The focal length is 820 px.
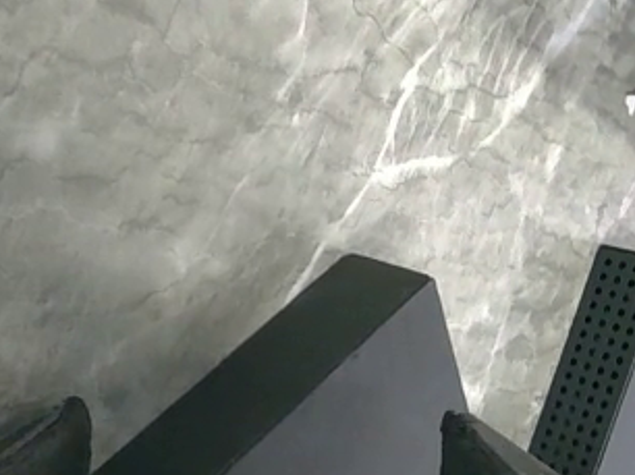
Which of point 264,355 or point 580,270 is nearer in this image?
point 264,355

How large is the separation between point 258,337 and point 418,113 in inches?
2.67

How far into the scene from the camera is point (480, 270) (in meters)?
0.23

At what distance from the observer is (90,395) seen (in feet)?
0.49

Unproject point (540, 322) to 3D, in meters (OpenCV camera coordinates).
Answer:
(0.071, 0.028, 0.261)

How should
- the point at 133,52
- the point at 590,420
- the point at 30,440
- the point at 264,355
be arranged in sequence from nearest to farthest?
the point at 30,440 < the point at 133,52 < the point at 264,355 < the point at 590,420

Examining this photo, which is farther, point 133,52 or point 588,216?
point 588,216

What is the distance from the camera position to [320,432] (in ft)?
0.52

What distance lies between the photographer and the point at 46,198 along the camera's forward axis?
0.14m

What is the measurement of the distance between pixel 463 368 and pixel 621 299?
66 mm

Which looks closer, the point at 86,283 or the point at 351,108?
the point at 86,283

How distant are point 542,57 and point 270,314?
0.363 feet

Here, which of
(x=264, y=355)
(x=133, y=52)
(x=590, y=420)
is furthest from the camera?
(x=590, y=420)

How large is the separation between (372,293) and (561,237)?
4.18 inches

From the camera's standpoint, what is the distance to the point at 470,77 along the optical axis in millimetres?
211

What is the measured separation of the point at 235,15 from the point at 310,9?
19 millimetres

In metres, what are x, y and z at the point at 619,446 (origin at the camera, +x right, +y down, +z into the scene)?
(0.099, 0.069, 0.262)

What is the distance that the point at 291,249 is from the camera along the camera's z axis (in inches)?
7.05

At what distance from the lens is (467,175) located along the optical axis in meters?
0.22

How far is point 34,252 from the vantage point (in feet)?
0.45

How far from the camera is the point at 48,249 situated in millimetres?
140

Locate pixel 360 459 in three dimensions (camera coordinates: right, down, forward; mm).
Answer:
(9, 47, 167)

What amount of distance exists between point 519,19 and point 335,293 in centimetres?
9.4
